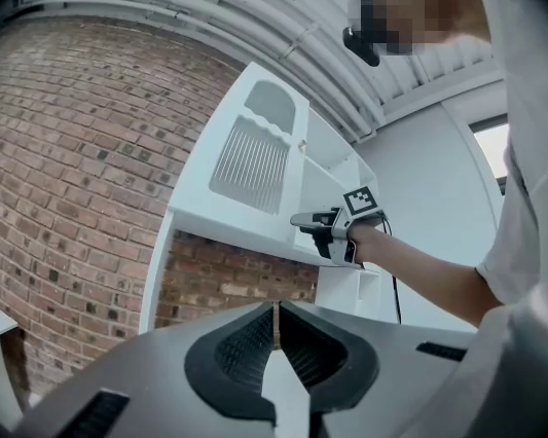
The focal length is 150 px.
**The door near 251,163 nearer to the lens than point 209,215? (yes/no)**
No

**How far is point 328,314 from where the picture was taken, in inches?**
3.1 in

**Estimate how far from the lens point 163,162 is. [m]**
0.531 m

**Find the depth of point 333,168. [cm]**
91.7 cm

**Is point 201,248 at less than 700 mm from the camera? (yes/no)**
Yes

